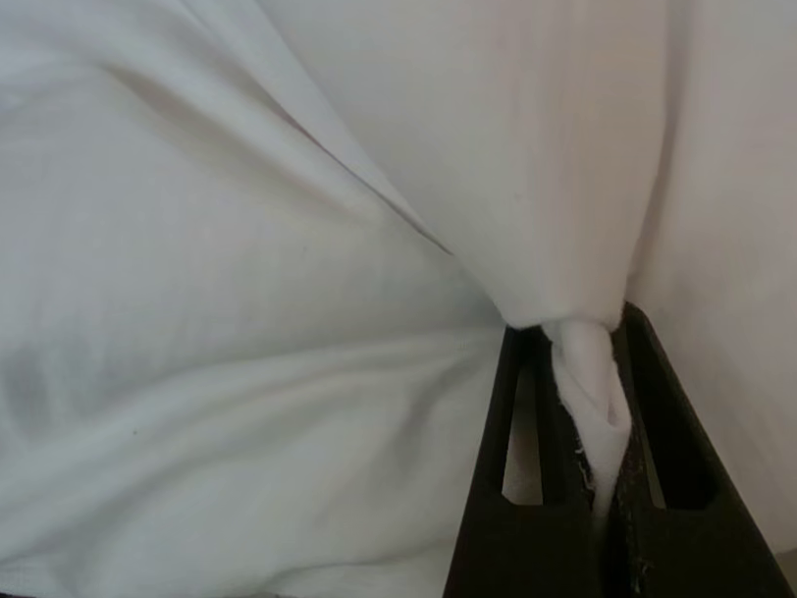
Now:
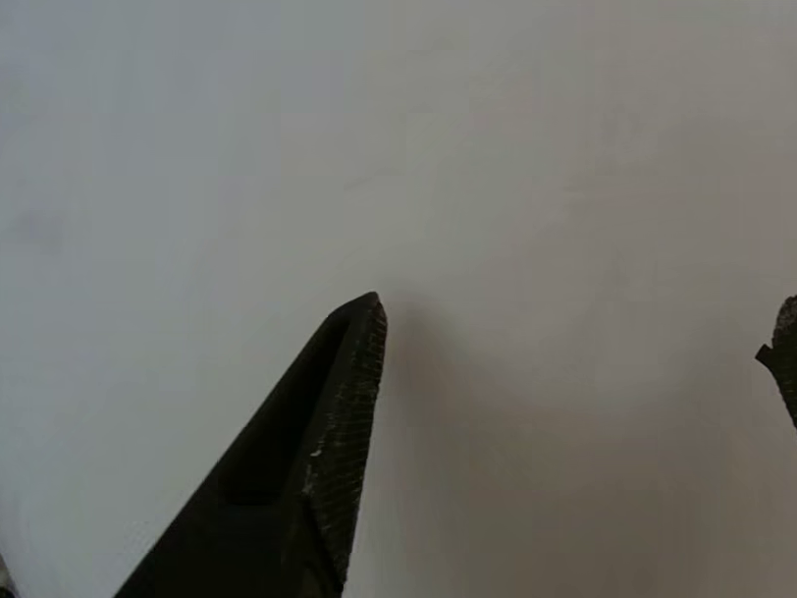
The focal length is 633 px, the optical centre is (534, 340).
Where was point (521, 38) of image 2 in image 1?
out of view
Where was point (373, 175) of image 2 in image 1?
out of view
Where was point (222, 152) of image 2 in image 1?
out of view
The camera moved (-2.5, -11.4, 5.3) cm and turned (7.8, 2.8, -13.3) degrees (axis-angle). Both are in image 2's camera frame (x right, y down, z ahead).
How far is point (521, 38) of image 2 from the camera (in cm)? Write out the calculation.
In image 1: out of view, so can't triangulate
Depth ≈ 15.1 cm
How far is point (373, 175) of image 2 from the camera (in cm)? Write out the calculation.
In image 1: out of view, so can't triangulate
Depth ≈ 15.2 cm
